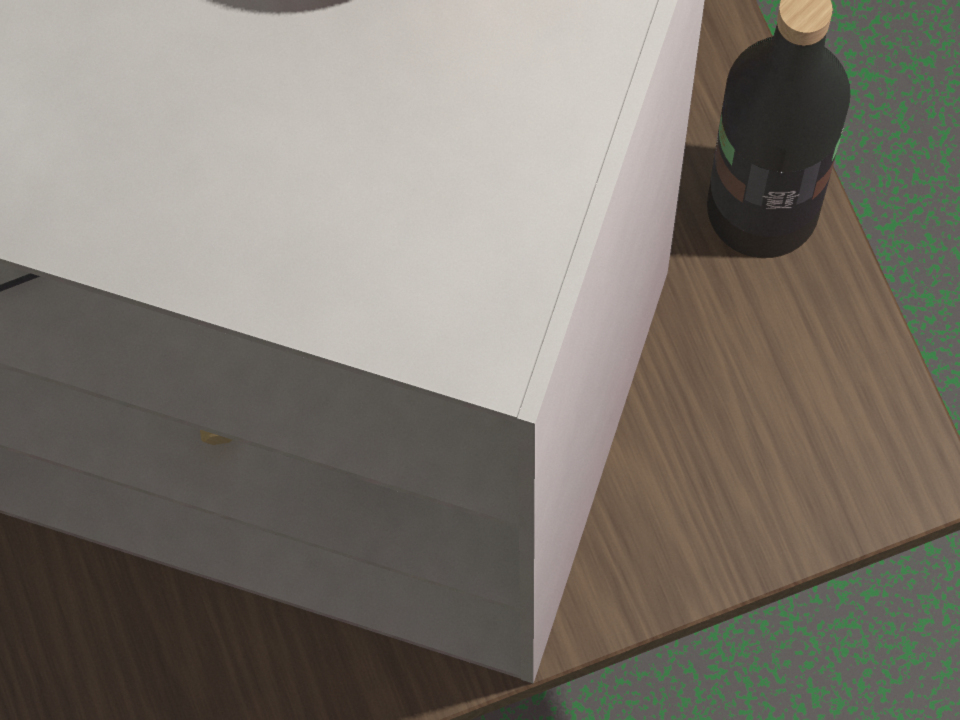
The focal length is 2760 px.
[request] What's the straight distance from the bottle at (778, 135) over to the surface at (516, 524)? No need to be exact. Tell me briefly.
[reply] 37 cm or so.
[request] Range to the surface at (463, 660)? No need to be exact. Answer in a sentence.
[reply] It's 176 cm away.
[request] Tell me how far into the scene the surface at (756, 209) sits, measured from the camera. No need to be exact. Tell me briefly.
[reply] 177 cm or so.
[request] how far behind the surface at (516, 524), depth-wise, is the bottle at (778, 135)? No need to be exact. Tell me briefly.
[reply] Roughly 26 cm farther from the camera.
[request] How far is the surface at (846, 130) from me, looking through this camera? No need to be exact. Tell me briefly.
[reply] Around 257 cm.
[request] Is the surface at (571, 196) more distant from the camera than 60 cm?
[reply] yes
